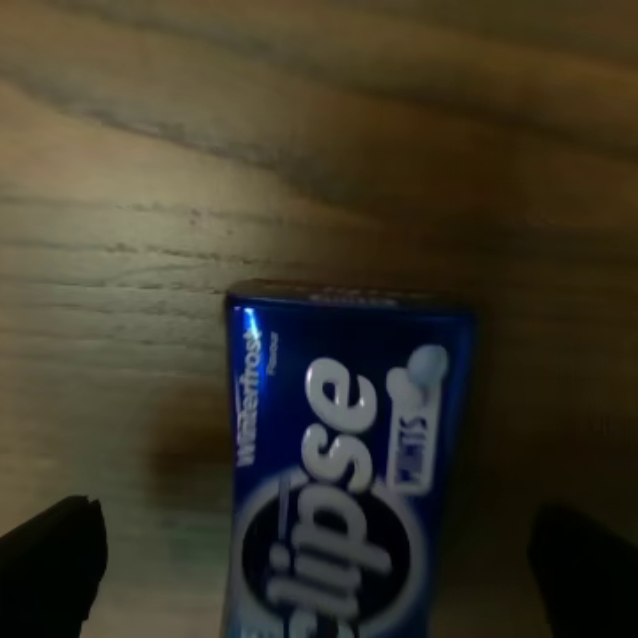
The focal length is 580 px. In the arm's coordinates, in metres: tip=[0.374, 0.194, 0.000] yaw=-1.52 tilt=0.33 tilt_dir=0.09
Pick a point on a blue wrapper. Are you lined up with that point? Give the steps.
Blue wrapper: pixel (350, 357)
Spot straight below the gripper: (326, 502)
Gap right in the image ≈ 0.003 m
Gap up in the image ≈ 0.027 m
Image right, in the arm's axes = (cos(yaw), sin(yaw)) = (cos(-1.52), sin(-1.52)) = (0.051, -0.999)
Image up, in the arm's axes = (-sin(yaw), cos(yaw)) = (0.999, 0.051)
Move = gap right × image right + gap up × image up = 0.003 × (0.051, -0.999) + 0.027 × (0.999, 0.051) = (0.027, -0.002) m
Target = tip + move = (0.374, 0.194) + (0.027, -0.002) = (0.401, 0.192) m
Distance to move = √(0.027² + (-0.002)²) = 0.027 m
Lined up (within 0.02 m)? 0.027 ≥ 0.02, so no
